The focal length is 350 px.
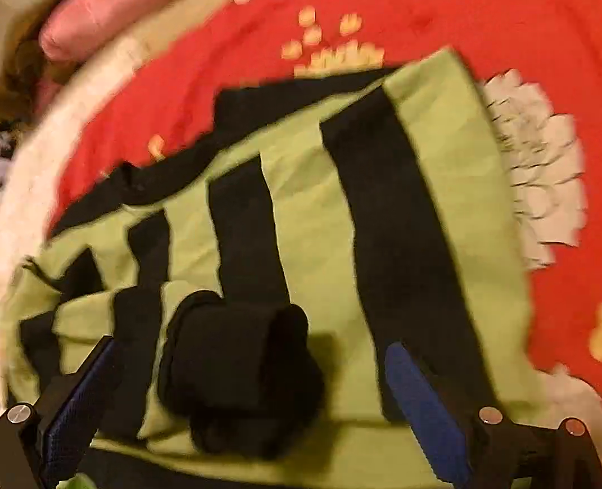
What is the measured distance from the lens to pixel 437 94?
0.157 metres

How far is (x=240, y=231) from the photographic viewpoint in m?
0.201

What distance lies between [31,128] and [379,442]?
1222 mm

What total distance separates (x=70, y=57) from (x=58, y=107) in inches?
5.93

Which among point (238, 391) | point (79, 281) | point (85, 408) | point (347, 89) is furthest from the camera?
point (79, 281)

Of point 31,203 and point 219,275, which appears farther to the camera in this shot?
point 31,203

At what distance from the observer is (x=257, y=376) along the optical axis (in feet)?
0.400

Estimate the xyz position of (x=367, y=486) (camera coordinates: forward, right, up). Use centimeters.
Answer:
(11.7, 3.2, -10.1)

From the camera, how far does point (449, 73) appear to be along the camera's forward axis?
0.499 feet

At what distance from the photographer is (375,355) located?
137 millimetres

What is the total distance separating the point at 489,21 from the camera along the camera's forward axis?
6.60 inches

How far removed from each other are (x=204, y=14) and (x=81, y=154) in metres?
0.269

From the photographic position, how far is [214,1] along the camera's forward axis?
16.11 inches

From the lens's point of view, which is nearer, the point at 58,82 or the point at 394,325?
the point at 394,325

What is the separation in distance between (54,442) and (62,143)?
2.115ft

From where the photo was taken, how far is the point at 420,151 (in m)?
0.157

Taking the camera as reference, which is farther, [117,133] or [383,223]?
[117,133]

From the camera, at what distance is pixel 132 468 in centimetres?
16.1

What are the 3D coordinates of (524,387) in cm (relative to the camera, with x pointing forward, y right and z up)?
(9.6, 8.1, -4.9)

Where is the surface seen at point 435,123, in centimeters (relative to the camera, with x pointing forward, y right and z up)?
(15.6, 6.8, 6.0)

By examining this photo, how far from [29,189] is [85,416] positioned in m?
0.699

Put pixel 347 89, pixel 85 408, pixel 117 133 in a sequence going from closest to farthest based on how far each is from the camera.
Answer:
pixel 85 408 → pixel 347 89 → pixel 117 133

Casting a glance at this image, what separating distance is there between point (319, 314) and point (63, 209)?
32.1 cm
